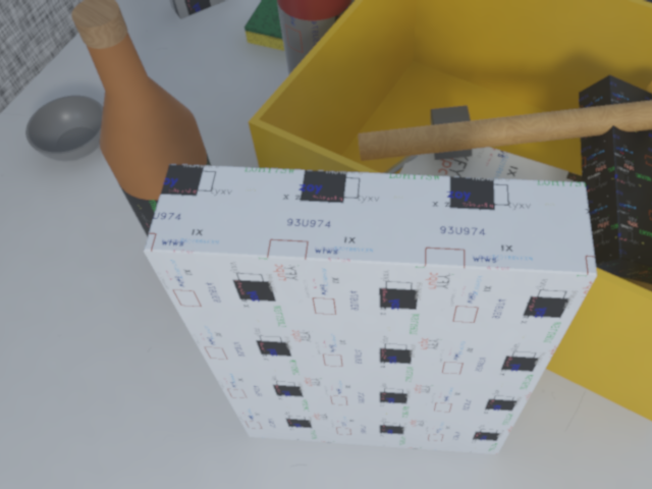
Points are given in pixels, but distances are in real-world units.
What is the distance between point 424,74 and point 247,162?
241 millimetres

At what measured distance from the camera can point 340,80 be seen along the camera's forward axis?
25.88 inches

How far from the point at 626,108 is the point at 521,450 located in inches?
12.03

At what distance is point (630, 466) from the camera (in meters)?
0.546

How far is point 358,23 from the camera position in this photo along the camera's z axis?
25.06 inches

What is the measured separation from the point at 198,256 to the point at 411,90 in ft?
1.732

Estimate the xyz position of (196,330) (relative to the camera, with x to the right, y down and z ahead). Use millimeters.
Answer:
(-77, 51, 399)

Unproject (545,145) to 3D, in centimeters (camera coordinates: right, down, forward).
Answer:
(24.4, -11.1, 73.0)

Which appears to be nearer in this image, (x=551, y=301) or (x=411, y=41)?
(x=551, y=301)

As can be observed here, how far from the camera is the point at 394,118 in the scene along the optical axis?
2.512 ft

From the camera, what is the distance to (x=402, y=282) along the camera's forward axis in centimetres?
32.4

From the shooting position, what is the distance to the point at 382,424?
0.517 m

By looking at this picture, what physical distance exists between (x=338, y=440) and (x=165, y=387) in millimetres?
167

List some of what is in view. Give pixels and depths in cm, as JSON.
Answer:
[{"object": "box", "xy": [373, 297], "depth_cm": 34.1}, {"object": "hammer", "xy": [555, 126], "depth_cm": 56.5}, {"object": "bowl", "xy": [66, 127], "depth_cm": 78.7}]

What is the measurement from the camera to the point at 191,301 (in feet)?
1.199

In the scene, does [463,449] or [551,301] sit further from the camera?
[463,449]

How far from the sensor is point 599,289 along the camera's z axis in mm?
463
